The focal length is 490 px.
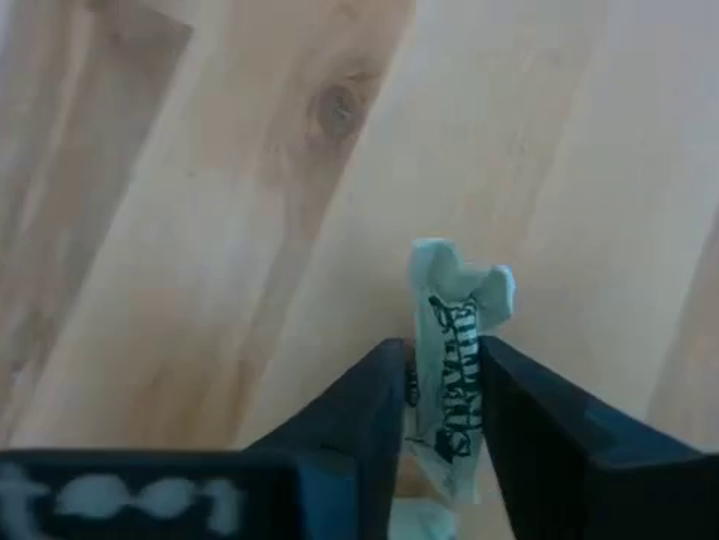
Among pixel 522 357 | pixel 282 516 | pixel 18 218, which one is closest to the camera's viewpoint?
pixel 282 516

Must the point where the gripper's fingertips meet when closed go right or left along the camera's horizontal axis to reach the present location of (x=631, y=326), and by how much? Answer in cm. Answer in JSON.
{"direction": "right", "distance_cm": 4.6}

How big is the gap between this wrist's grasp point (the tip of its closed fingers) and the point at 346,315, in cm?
2.3

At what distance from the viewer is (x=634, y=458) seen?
0.055 metres

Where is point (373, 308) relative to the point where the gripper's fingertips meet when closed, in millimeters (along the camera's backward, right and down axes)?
(-2, -15, -12)

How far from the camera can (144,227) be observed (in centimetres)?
11.1

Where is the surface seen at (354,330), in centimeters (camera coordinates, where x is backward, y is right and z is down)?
(-11.0, -0.1, 1.4)

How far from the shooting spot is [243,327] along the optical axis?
0.361 feet

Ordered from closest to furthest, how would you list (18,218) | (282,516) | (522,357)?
(282,516)
(522,357)
(18,218)

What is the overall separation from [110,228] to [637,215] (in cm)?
12.1

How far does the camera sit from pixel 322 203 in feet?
0.365

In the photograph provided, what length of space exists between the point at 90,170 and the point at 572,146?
4.34 inches

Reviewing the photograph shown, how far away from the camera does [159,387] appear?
0.359ft

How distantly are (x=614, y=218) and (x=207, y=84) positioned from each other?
3.92 inches

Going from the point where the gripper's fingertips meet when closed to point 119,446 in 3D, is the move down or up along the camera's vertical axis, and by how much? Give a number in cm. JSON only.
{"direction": "down", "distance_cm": 1.8}

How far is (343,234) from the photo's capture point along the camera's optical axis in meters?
0.111

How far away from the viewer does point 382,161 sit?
0.366ft

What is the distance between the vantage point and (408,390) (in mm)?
101

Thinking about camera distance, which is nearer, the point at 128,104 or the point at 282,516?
the point at 282,516

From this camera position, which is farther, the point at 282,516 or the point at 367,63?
the point at 367,63

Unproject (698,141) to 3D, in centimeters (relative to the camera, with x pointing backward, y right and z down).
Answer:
(-11.2, 8.3, -3.1)

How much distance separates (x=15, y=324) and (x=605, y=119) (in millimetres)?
142

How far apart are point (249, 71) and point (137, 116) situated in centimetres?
2.7

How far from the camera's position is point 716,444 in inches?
4.30

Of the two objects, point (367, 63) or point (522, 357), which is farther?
point (367, 63)

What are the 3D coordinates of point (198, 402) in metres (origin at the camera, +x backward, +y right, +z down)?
(-0.109, -0.035, 0.029)

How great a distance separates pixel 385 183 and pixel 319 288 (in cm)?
2.8
